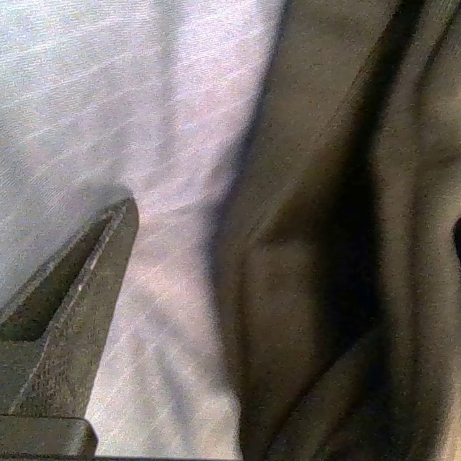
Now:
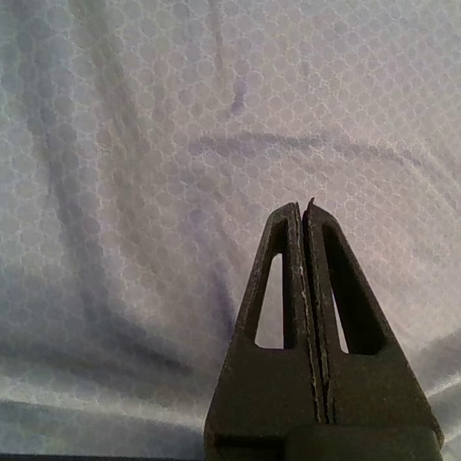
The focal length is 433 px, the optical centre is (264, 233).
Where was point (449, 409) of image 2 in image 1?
out of view
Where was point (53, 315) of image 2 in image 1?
out of view
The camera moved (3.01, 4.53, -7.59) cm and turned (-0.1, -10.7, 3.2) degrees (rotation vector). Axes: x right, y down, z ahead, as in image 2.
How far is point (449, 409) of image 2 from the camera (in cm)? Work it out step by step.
Same point in image 1: out of view, so can't triangulate
Depth ≈ 29.5 cm
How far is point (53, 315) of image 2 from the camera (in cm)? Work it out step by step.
Same point in image 1: out of view, so can't triangulate
Depth ≈ 16.7 cm
